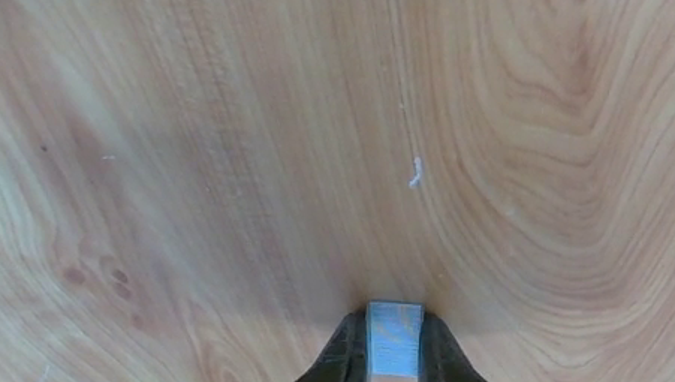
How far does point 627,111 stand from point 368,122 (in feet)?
0.14

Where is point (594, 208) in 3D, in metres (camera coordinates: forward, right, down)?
(0.116, 0.048, 0.003)

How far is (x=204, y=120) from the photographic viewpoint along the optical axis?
117mm

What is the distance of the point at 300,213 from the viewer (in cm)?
12.8

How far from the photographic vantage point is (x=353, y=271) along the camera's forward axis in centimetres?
13.7

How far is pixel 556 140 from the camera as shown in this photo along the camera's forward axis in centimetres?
10.8

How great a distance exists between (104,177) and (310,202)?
4.0 cm

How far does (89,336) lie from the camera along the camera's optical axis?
0.17m

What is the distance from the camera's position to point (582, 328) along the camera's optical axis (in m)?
0.14

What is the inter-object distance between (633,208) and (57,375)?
0.518 feet

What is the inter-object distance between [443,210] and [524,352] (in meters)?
0.05

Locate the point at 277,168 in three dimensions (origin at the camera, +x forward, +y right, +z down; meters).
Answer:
(0.122, -0.011, -0.004)

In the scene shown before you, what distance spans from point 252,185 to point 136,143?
0.02 meters

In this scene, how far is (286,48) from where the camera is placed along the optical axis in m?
0.10

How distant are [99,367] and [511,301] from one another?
0.11 m

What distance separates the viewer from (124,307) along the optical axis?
15.8 centimetres

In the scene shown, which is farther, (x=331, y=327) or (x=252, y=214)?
(x=331, y=327)

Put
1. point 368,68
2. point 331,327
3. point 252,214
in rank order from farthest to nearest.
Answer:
1. point 331,327
2. point 252,214
3. point 368,68

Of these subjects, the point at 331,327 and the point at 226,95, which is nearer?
the point at 226,95

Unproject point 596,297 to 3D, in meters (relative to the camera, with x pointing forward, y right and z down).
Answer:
(0.131, 0.055, 0.022)

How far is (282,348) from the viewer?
0.526ft

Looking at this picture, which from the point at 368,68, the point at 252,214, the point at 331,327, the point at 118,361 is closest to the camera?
the point at 368,68

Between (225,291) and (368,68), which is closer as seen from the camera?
(368,68)
